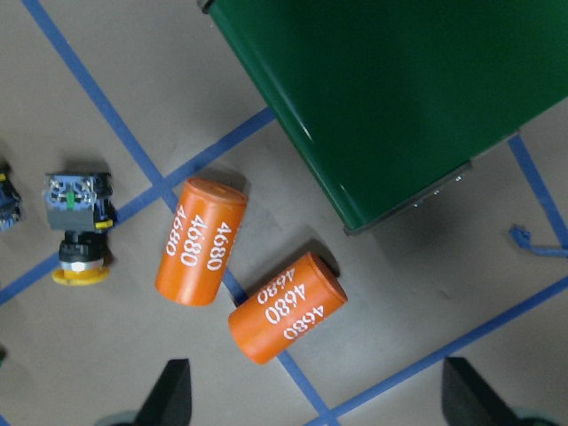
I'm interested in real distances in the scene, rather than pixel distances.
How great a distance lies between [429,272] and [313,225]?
100 millimetres

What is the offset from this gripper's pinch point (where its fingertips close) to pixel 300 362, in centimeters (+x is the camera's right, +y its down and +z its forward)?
(-0.1, 6.7, 18.4)

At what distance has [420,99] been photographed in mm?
227

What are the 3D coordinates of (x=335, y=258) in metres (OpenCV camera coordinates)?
(0.037, 0.036, 0.324)

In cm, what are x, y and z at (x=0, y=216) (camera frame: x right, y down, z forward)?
(-20.6, 0.3, 29.3)

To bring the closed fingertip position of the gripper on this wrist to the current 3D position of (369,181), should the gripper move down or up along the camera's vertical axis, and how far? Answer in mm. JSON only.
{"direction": "up", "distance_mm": 76}

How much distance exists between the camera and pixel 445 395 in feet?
0.47

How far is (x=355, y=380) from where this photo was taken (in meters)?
0.35

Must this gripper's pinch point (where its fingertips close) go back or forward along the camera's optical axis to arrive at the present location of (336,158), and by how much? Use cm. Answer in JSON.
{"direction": "forward", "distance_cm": 7.5}

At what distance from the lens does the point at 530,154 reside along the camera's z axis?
307mm

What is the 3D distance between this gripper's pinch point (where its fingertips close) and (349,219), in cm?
10.4

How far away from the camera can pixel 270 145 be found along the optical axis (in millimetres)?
303

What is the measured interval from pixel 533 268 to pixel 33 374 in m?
0.42

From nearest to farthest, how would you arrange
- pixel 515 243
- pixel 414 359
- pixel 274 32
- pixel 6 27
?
1. pixel 274 32
2. pixel 6 27
3. pixel 515 243
4. pixel 414 359

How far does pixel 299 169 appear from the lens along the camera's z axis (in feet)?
1.01

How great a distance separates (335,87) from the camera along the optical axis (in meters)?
0.23

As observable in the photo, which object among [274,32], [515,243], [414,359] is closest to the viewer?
[274,32]

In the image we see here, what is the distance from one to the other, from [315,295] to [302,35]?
16.4 cm

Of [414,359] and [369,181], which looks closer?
[369,181]

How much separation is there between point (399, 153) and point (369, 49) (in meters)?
0.06

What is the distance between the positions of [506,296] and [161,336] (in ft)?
0.93

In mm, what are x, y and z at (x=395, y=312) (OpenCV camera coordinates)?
(88, 82, 335)

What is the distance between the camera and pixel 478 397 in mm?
118

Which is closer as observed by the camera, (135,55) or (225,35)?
(225,35)

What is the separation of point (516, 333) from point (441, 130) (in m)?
0.21

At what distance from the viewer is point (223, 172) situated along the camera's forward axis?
308mm

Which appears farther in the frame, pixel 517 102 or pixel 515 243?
pixel 515 243
